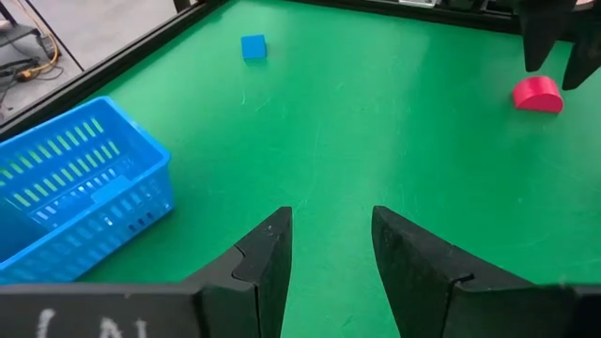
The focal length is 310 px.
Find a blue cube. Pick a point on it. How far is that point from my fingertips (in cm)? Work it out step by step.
Where the fingertips would meet: at (331, 225), depth ≈ 11.0 cm
Blue cube: at (253, 46), depth ≈ 38.3 cm
Forward = object depth − fingertip depth = 38.3 − 11.0 = 27.3 cm
Right of the fingertips ≈ -7.3 cm
Down from the fingertips ≈ -17.8 cm
Straight-line distance = √(forward² + right² + down²) = √(27.3² + (-7.3)² + (-17.8)²) = 33.4 cm
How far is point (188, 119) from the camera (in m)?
0.317
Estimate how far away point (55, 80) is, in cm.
198.0
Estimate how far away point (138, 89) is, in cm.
35.9
